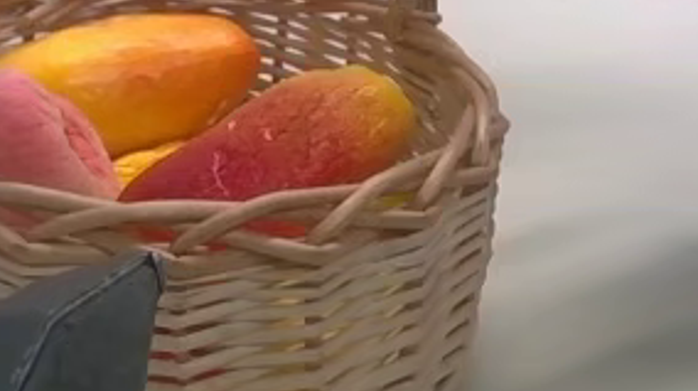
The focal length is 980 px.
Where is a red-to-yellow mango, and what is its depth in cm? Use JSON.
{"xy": [151, 77], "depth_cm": 32.3}
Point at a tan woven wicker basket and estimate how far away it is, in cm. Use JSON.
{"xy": [315, 330], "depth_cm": 23.6}
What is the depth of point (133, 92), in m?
0.320
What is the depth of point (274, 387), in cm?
24.0
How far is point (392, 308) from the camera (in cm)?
24.2
